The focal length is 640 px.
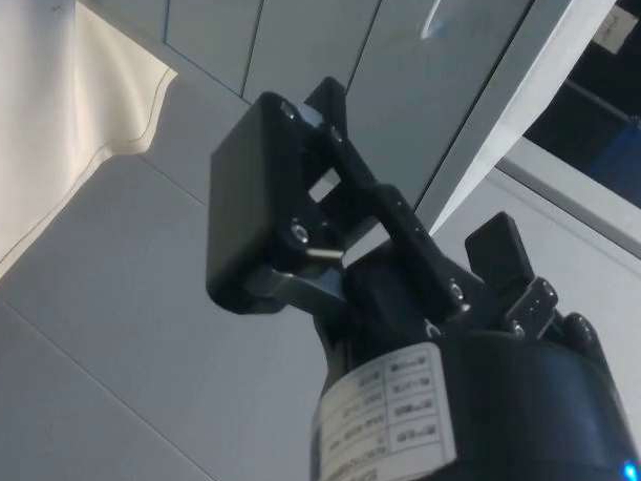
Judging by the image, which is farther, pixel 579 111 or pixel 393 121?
pixel 579 111

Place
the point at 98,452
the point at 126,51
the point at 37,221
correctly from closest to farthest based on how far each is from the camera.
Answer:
the point at 126,51 → the point at 37,221 → the point at 98,452

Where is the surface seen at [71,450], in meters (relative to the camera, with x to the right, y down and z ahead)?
(-0.480, 0.404, 1.239)

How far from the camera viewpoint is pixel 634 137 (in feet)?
7.240

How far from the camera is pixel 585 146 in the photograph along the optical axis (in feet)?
7.351

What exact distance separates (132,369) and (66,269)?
0.853 feet

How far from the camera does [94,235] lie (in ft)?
4.465

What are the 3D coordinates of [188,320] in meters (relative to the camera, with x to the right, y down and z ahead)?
(-0.269, 0.164, 1.300)

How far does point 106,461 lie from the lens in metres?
1.231

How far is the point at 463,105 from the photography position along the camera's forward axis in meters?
0.379

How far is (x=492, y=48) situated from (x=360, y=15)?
0.085 metres

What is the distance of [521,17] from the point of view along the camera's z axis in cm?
33.7

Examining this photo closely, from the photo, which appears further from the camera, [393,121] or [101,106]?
[101,106]

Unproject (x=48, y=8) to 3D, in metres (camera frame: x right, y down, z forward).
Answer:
(-0.211, -0.180, 0.505)

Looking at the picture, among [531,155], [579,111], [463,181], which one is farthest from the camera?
[579,111]

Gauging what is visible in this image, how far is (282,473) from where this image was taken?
120.7cm

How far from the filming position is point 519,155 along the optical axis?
1.685 metres

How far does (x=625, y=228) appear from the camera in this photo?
1.598 metres

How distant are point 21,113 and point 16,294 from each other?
2.962 ft

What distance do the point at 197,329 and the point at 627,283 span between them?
33.08 inches

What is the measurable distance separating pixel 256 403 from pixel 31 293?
0.526 metres

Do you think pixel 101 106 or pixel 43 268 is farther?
pixel 43 268

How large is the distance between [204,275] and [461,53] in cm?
102.4
